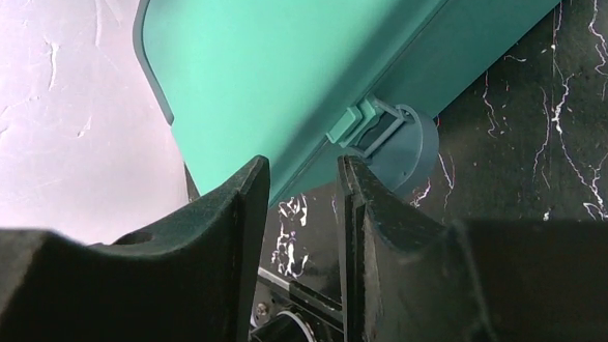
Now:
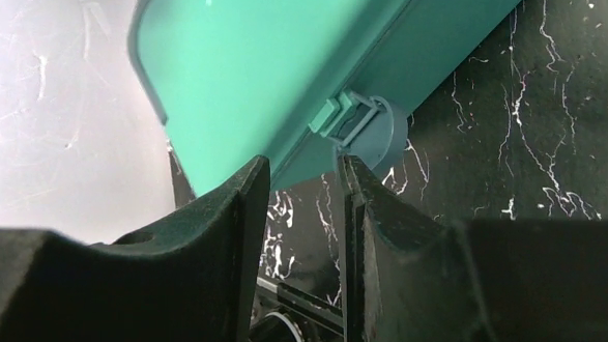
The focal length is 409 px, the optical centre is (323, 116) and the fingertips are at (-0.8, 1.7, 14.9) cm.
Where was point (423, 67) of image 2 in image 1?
[454, 68]
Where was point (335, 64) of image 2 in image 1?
[358, 69]
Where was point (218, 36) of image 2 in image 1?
[226, 32]
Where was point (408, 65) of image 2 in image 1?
[439, 67]
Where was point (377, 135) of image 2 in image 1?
[404, 147]
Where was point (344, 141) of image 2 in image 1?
[365, 152]
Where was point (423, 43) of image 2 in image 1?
[457, 43]
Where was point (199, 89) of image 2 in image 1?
[206, 89]
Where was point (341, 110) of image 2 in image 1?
[363, 119]
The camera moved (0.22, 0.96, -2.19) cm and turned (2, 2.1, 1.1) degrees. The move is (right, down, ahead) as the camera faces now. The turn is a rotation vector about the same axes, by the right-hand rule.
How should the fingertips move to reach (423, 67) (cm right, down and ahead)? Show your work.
In image 1: (454, 68)
Lens distortion: small
Corrected for the turn = (454, 68) rotated by (-2, -2.1, -1.1) degrees = (436, 81)
Disparity in y = 81 − 67 = 14 px
Pixels from centre = 81 − 116 = -35 px
Depth = (focal length × move down − pixels from centre × move ahead) ÷ disparity = (409 × 0.96 − (-35) × (-2.19)) ÷ 14 = (392.64 − 76.65) ÷ 14 = 315.99 ÷ 14 = 22.6 cm
Right of the camera = (x − centre x) × depth ÷ focal length = (423 − 323) × 22.6 ÷ 409 = 5.5 cm
Down from the camera = (y − centre y) × depth ÷ focal length = (67 − 116) × 22.6 ÷ 409 = -2.7 cm
From the fingertips = (right, down, depth) − fingertips = (5.5, -2.7, 22.6) − (-0.8, 1.7, 14.9) = (6.3, -4.4, 7.7) cm
Is that point where the fingertips would close? no
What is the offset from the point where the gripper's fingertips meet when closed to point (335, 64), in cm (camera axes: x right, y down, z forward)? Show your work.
In image 1: (358, 69)
Lens distortion: small
Corrected for the turn = (358, 69) rotated by (-2, -2.1, -1.1) degrees = (342, 83)
Disparity in y = 83 − 64 = 19 px
Pixels from centre = 83 − 116 = -33 px
Depth = (focal length × move down − pixels from centre × move ahead) ÷ disparity = (409 × 0.96 − (-33) × (-2.19)) ÷ 19 = (392.64 − 72.27) ÷ 19 = 320.37 ÷ 19 = 16.9 cm
Right of the camera = (x − centre x) × depth ÷ focal length = (335 − 323) × 16.9 ÷ 409 = 0.5 cm
Down from the camera = (y − centre y) × depth ÷ focal length = (64 − 116) × 16.9 ÷ 409 = -2.1 cm
From the fingertips = (right, down, depth) − fingertips = (0.5, -2.1, 16.9) − (-0.8, 1.7, 14.9) = (1.3, -3.8, 2.0) cm
Is that point where the fingertips would close? no
